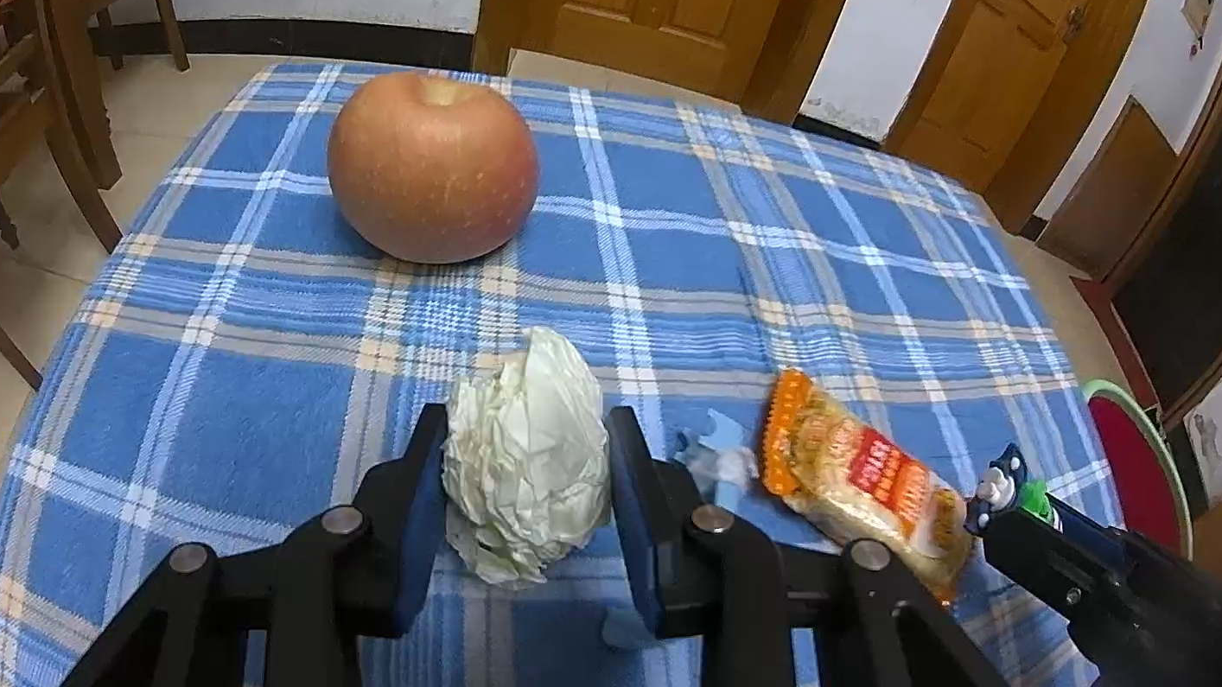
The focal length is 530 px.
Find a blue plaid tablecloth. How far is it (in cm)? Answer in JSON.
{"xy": [715, 249], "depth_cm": 22.6}
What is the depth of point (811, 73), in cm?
131.2
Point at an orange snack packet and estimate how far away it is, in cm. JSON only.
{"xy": [862, 473], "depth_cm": 13.6}
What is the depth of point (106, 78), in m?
1.30
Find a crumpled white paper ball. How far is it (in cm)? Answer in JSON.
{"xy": [533, 473], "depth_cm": 9.1}
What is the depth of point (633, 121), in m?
0.29
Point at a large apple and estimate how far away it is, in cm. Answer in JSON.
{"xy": [434, 167], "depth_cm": 15.9}
